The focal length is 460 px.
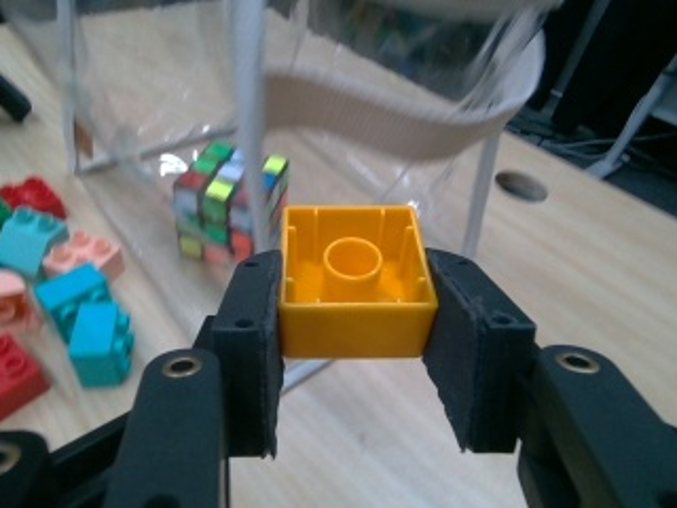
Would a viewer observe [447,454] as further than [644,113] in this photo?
No

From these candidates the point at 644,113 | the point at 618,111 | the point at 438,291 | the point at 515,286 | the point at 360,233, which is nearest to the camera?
the point at 438,291

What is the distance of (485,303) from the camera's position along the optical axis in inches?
3.11

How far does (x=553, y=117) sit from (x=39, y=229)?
7.404 feet

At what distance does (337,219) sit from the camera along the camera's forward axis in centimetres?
12.1

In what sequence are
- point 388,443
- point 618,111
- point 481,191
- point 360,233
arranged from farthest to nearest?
point 618,111
point 481,191
point 388,443
point 360,233

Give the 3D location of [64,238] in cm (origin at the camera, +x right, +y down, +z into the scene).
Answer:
(-16.7, -1.0, 27.1)

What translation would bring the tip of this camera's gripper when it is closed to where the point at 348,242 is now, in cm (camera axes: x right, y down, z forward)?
(-0.1, -0.9, -0.4)

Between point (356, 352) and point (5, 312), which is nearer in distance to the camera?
point (356, 352)

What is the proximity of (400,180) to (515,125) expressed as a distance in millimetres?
1847

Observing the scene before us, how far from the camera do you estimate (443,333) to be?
88 mm

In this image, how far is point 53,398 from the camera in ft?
0.726

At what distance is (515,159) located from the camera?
1.563 feet

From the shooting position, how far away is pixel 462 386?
8.0 cm

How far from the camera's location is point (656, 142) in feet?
6.357

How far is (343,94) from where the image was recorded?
13.9 cm

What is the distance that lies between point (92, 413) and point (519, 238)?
1.072ft

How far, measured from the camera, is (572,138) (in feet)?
6.715

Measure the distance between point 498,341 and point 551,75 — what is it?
241.6 cm

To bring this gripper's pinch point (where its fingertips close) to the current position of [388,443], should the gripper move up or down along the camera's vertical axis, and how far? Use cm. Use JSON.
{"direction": "down", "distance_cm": 9.0}

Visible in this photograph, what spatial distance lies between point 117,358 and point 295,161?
24.0cm

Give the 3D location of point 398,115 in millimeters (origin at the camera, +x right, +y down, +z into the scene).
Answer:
(18, -43, 144)

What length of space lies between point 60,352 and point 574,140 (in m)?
2.201

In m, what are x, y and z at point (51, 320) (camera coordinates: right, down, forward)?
(-0.148, 0.034, 0.229)

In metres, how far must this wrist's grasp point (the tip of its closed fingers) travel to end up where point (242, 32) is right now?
0.070

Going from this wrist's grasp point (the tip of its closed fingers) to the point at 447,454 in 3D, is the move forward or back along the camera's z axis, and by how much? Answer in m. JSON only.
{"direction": "forward", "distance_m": 0.125}

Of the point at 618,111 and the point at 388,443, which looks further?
the point at 618,111
